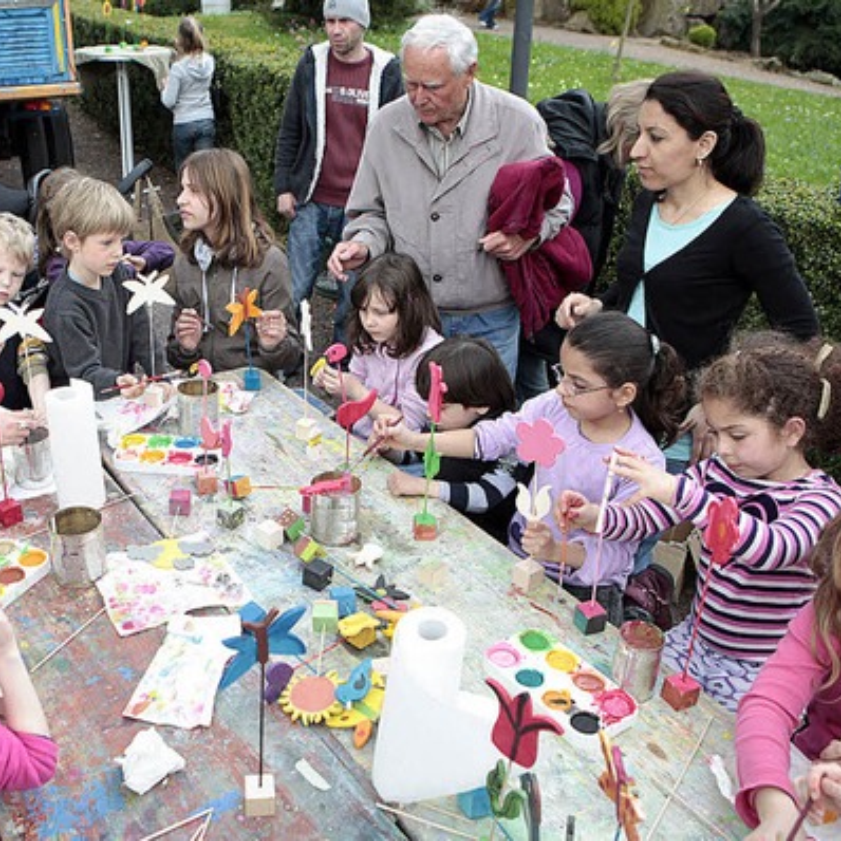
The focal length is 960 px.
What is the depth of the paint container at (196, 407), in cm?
293.8
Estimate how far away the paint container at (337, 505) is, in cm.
236.1
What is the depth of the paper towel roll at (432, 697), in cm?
155.3
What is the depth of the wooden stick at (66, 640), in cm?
205.9
